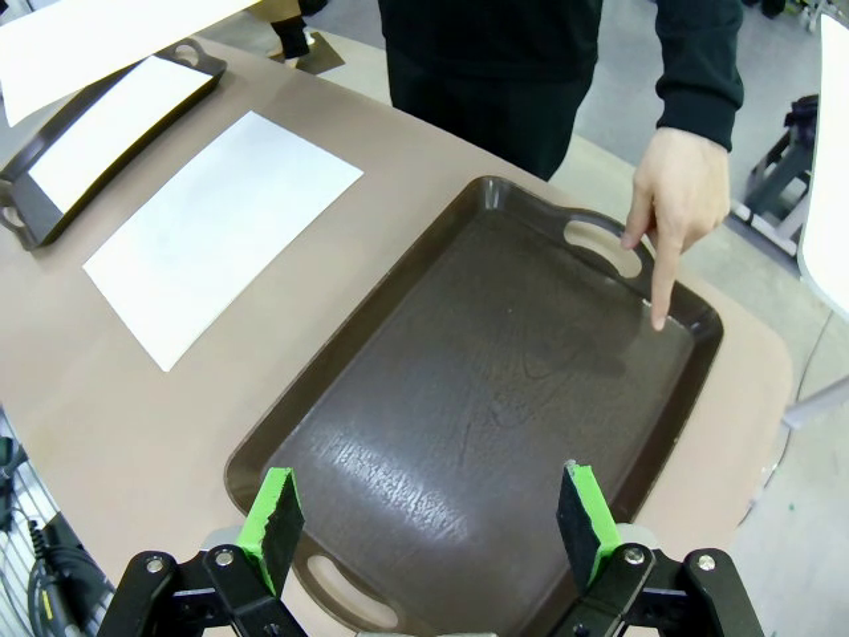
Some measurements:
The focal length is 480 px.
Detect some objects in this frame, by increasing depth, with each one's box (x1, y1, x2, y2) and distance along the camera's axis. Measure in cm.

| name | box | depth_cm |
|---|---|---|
| brown plastic tray | [226, 178, 722, 636] | 37.9 |
| white paper sheet | [85, 113, 362, 372] | 46.6 |
| white paper sheet | [29, 56, 212, 214] | 60.0 |

